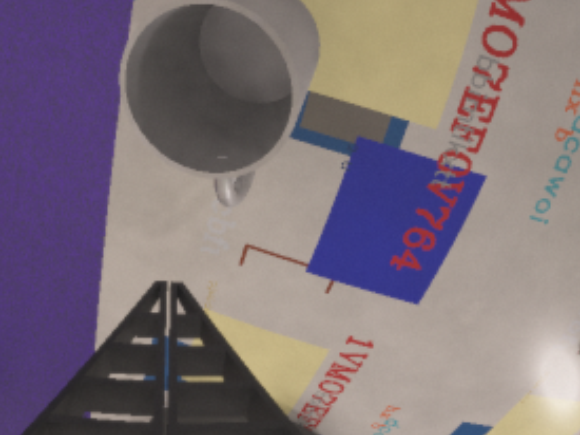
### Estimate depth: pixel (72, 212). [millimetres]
1477 millimetres.

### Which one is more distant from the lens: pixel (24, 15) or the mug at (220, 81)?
Pixel (24, 15).

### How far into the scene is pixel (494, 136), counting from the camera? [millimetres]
293 millimetres.

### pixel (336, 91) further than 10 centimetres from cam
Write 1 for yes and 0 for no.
1

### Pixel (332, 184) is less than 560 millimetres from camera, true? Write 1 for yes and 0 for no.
1

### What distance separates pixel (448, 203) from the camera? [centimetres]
32.2 centimetres.

